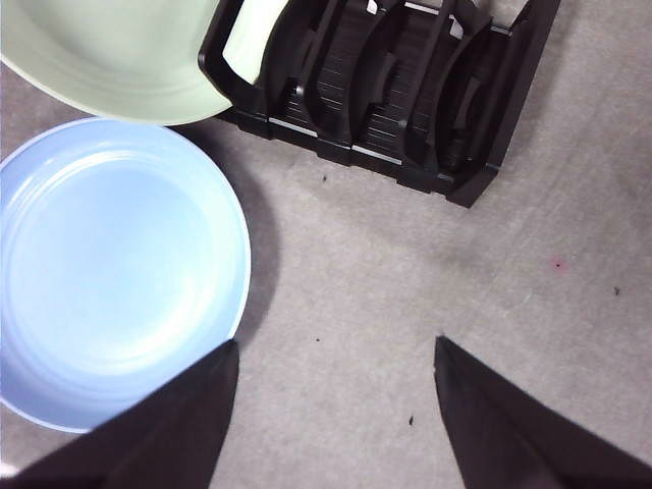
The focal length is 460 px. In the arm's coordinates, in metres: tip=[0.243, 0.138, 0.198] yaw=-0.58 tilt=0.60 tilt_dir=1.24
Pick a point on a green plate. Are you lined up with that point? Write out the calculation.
Green plate: at (113, 52)
Spot straight below the gripper: (378, 345)
Error right in the picture ≈ -0.152 m
Error up in the picture ≈ 0.170 m
Picture right, in the arm's axes = (cos(yaw), sin(yaw)) = (cos(-0.58), sin(-0.58)) = (0.836, -0.548)
Picture up, in the arm's axes = (-sin(yaw), cos(yaw)) = (0.548, 0.836)
Move = error right · picture right + error up · picture up = -0.152 · (0.836, -0.548) + 0.170 · (0.548, 0.836) = (-0.034, 0.225) m
New position = tip + move = (0.243, 0.138) + (-0.034, 0.225) = (0.209, 0.363) m
Length of the move = √((-0.034)² + 0.225²) = 0.228 m
Lined up (within 0.02 m)? 0.228 ≥ 0.02, so no
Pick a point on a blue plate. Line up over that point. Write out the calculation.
Blue plate: at (113, 265)
Spot straight below the gripper: (378, 345)
Error right in the picture ≈ -0.176 m
Error up in the picture ≈ 0.051 m
Picture right, in the arm's axes = (cos(yaw), sin(yaw)) = (cos(-0.58), sin(-0.58)) = (0.836, -0.548)
Picture up, in the arm's axes = (-sin(yaw), cos(yaw)) = (0.548, 0.836)
Move = error right · picture right + error up · picture up = -0.176 · (0.836, -0.548) + 0.051 · (0.548, 0.836) = (-0.119, 0.139) m
New position = tip + move = (0.243, 0.138) + (-0.119, 0.139) = (0.124, 0.277) m
Length of the move = √((-0.119)² + 0.139²) = 0.183 m
Already lined up (within 0.02 m)? 0.183 ≥ 0.02, so no
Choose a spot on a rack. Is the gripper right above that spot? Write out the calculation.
Rack: at (387, 92)
Spot straight below the gripper: (378, 345)
Error right in the picture ≈ 0.008 m
Error up in the picture ≈ 0.164 m
Picture right, in the arm's axes = (cos(yaw), sin(yaw)) = (cos(-0.58), sin(-0.58)) = (0.836, -0.548)
Picture up, in the arm's axes = (-sin(yaw), cos(yaw)) = (0.548, 0.836)
Move = error right · picture right + error up · picture up = 0.008 · (0.836, -0.548) + 0.164 · (0.548, 0.836) = (0.097, 0.133) m
New position = tip + move = (0.243, 0.138) + (0.097, 0.133) = (0.340, 0.271) m
Length of the move = √(0.097² + 0.133²) = 0.165 m
Lined up (within 0.02 m)? 0.165 ≥ 0.02, so no
